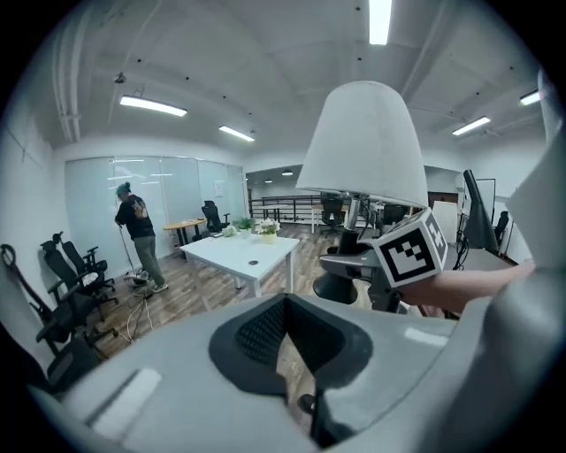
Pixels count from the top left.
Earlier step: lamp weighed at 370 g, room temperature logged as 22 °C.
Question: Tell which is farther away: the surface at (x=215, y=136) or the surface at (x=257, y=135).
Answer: The surface at (x=257, y=135)

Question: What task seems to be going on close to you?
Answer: Handling a lamp, it seems

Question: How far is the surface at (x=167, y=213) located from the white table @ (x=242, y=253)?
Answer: 308 centimetres

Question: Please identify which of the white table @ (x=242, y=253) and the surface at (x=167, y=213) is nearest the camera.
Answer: The white table @ (x=242, y=253)

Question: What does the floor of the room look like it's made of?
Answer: It looks like wood planks or wood-effect flooring.

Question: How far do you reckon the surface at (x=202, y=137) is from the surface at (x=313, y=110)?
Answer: 334 centimetres

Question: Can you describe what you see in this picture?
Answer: A fisheye view of an office-like room shows a lamp with a white shade close by, a white table with plants on it, black office chairs, and a person standing near a glass wall.

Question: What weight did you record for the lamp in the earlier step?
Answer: 370 g

